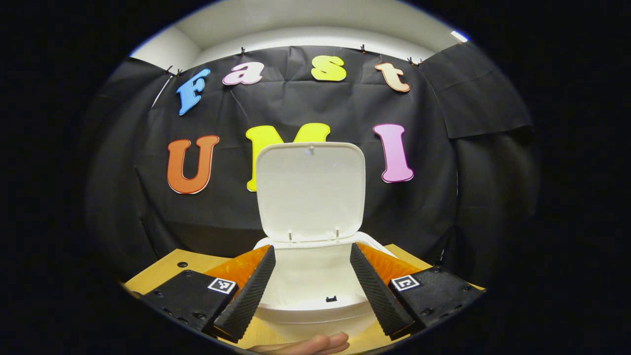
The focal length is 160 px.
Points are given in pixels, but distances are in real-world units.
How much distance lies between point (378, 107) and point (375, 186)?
1.457ft

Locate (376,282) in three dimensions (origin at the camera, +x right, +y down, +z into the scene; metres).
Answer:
(0.039, 0.072, 0.074)

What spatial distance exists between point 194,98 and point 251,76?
1.068 ft

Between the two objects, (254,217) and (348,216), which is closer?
(348,216)

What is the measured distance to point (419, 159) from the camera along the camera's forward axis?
0.635 meters

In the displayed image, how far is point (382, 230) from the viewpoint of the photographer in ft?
2.273

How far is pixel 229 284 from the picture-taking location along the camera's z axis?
2.42 inches

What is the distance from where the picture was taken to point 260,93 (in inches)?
23.62

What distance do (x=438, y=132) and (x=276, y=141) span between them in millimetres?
791

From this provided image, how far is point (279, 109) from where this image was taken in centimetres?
61.6

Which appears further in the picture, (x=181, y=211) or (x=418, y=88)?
(x=418, y=88)

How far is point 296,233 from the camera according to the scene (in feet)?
0.908

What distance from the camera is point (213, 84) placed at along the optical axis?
1.773 feet

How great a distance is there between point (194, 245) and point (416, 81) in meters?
1.549

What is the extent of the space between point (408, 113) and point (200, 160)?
102.4cm

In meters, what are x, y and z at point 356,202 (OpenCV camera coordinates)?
(0.078, 0.045, 0.281)

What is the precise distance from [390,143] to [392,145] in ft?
0.040

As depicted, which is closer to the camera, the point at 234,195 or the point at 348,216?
the point at 348,216

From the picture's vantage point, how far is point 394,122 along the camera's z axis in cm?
64.6

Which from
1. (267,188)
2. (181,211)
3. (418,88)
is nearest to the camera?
(267,188)

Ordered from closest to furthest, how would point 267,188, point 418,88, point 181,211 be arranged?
1. point 267,188
2. point 181,211
3. point 418,88

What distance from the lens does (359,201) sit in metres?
0.281

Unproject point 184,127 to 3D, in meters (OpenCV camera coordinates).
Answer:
(-0.614, -0.289, 0.518)
